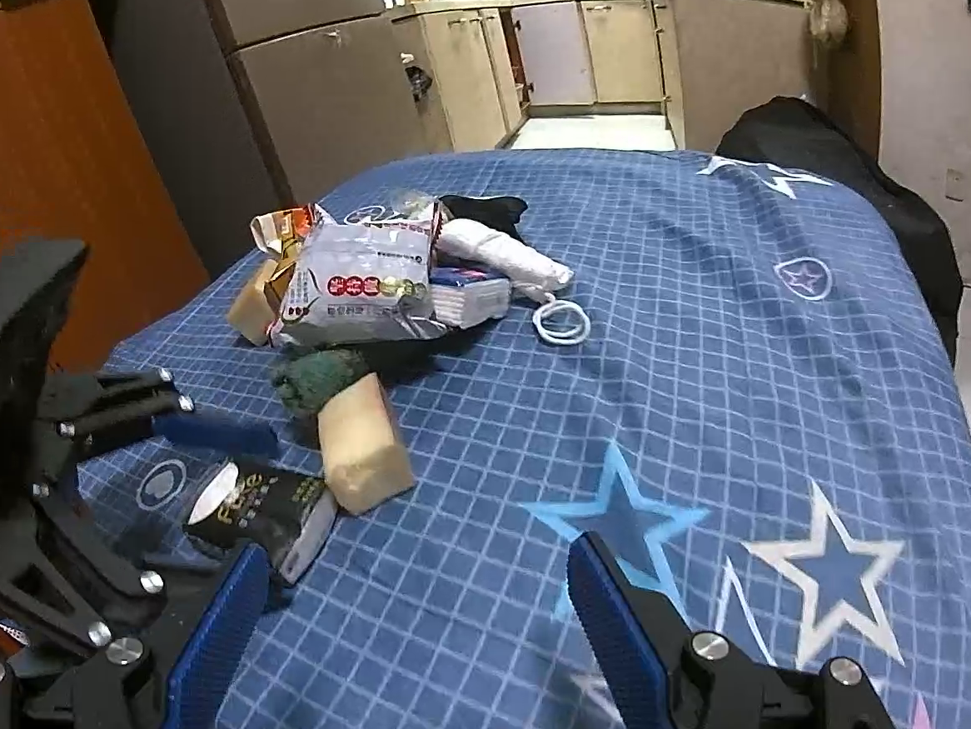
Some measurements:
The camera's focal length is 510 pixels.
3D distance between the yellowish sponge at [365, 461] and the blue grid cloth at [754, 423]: 16.7 cm
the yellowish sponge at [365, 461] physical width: 3.3 cm
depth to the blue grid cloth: 18.6 cm
